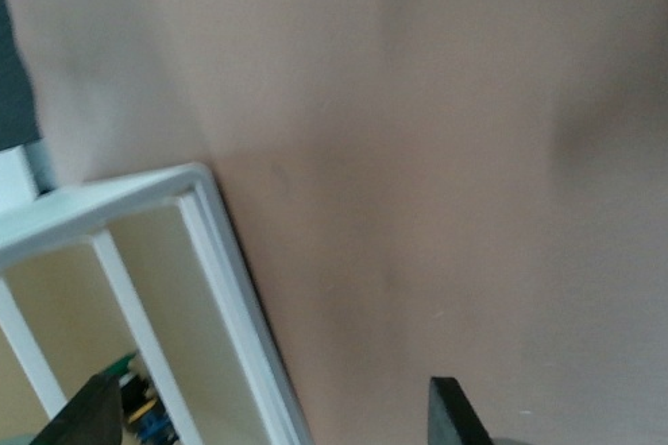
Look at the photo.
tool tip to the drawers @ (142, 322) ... 22 cm
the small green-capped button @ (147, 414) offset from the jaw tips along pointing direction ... 22 cm
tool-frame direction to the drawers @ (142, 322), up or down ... down
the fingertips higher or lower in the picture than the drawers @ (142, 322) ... lower
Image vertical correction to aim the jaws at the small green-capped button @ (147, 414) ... down
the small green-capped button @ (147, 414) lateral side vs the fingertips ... left
